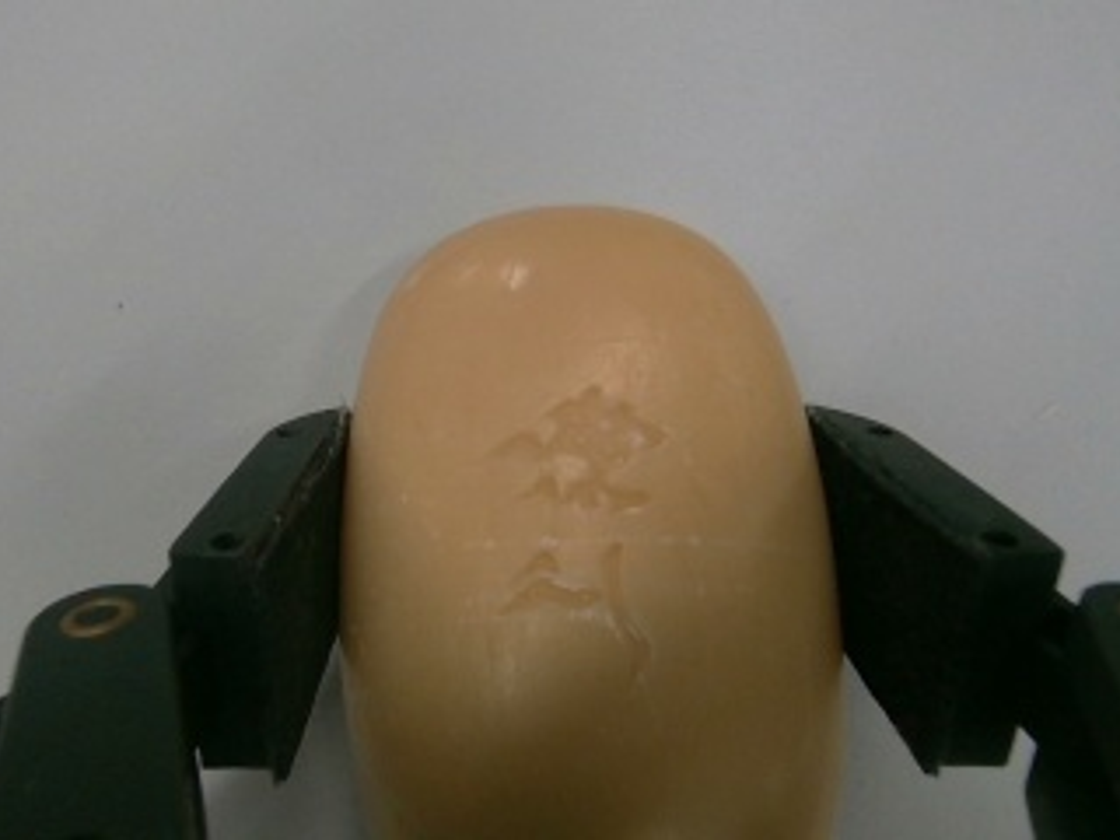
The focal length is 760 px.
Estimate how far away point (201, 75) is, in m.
0.132
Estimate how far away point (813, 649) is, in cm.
7.7
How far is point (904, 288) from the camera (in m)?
0.117
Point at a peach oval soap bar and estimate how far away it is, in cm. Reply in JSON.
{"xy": [593, 649], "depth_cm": 7.0}
